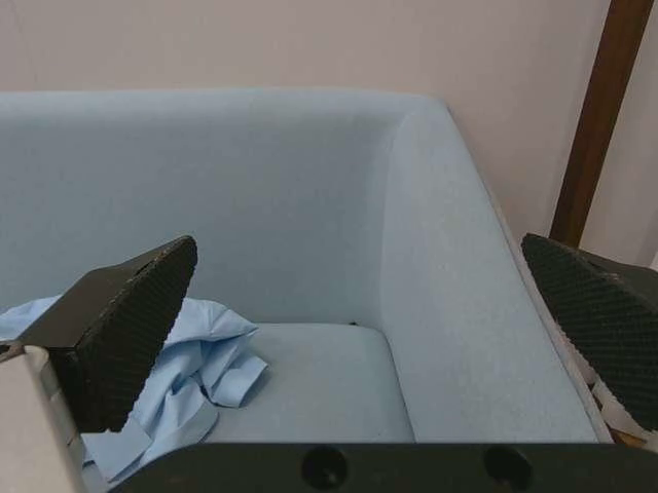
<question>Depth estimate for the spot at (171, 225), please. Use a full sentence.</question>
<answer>The estimated depth of the spot at (171, 225) from the camera is 56.0 centimeters.</answer>
